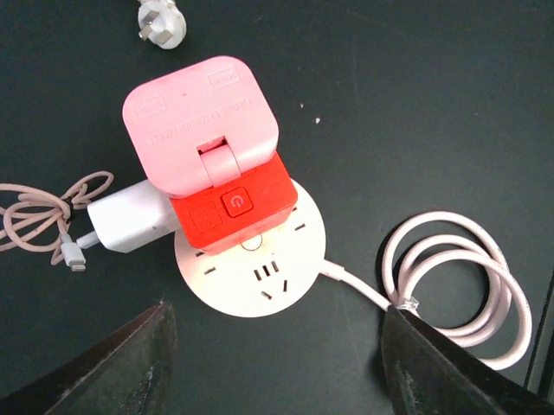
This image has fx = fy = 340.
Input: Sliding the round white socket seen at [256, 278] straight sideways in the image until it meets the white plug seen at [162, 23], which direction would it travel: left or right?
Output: left
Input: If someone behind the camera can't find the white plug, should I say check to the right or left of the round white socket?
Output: left
